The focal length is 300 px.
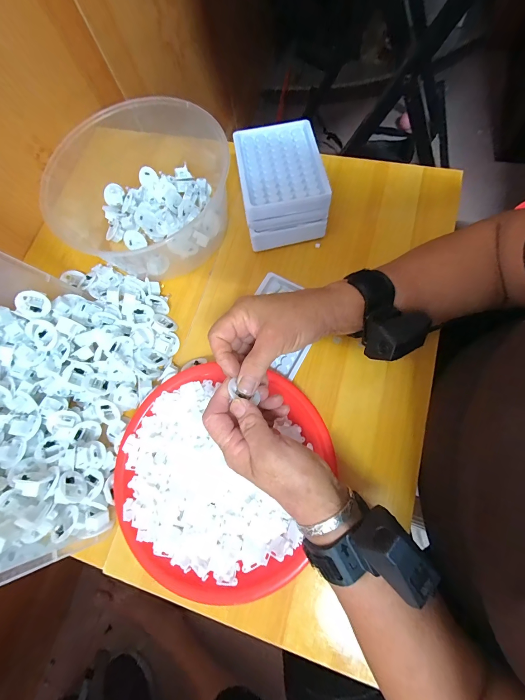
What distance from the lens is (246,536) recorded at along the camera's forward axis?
0.308 meters

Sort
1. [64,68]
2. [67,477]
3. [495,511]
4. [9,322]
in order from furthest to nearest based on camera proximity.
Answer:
[64,68] > [9,322] > [67,477] > [495,511]

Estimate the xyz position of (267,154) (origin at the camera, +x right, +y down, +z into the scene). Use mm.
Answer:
(6, -240, 369)

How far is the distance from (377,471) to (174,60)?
0.872m

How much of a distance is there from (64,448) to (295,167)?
417mm

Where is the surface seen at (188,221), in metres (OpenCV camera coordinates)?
(-0.103, -0.178, 0.416)

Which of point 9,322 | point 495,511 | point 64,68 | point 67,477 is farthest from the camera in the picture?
point 64,68

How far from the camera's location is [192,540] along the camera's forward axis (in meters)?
0.308

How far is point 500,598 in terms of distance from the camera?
19.3 centimetres

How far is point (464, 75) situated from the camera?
99.3cm

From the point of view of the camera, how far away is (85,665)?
69.0 centimetres

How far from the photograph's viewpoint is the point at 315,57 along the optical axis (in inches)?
40.42

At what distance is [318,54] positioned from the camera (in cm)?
101.5

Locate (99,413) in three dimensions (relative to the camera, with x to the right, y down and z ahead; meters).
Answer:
(-0.189, 0.074, 0.348)

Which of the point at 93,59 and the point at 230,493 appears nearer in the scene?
the point at 230,493

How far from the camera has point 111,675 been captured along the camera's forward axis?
0.670 m

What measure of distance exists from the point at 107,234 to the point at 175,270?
121 millimetres

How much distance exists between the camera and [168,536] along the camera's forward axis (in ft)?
1.013

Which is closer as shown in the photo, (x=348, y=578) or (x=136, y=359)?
(x=348, y=578)

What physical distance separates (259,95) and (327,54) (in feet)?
0.849

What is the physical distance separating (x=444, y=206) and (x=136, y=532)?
0.553 m

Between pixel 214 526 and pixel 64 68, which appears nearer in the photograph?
pixel 214 526

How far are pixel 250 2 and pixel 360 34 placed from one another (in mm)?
351
